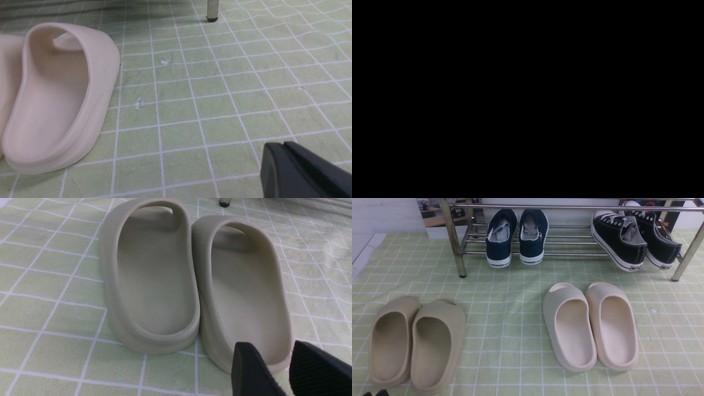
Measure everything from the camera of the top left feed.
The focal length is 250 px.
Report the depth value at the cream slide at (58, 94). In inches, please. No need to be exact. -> The cream slide at (58, 94) sits about 12 in away.
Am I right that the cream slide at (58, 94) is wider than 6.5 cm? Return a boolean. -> true
